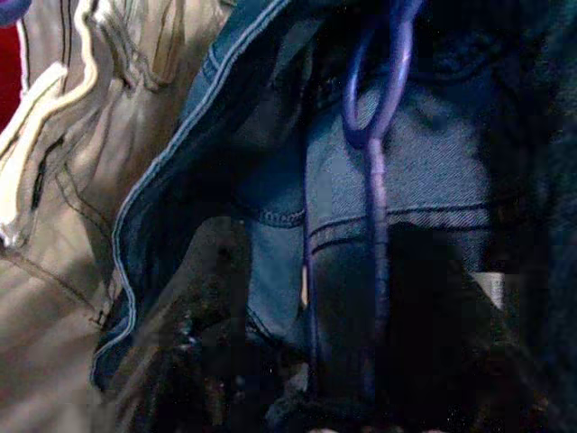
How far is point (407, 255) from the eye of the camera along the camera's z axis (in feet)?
0.28

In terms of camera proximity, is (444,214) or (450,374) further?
(444,214)

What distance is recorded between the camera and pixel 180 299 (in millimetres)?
65

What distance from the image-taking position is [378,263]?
0.09 meters

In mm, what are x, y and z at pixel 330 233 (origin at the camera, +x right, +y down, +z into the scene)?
(14, 7, 124)

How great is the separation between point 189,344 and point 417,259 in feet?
0.17

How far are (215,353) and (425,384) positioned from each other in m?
0.04

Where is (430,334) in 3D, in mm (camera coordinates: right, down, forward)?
(26, 22, 67)

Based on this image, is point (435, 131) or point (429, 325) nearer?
point (429, 325)

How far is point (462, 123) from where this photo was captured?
10.9cm

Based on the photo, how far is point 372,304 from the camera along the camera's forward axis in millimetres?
84

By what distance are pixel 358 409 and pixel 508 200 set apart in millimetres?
69

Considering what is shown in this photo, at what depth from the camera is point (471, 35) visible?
10.7cm

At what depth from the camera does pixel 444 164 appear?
0.11m

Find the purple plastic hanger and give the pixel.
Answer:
[375, 153]

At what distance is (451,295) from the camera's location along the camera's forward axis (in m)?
0.07

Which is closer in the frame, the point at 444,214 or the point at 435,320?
the point at 435,320
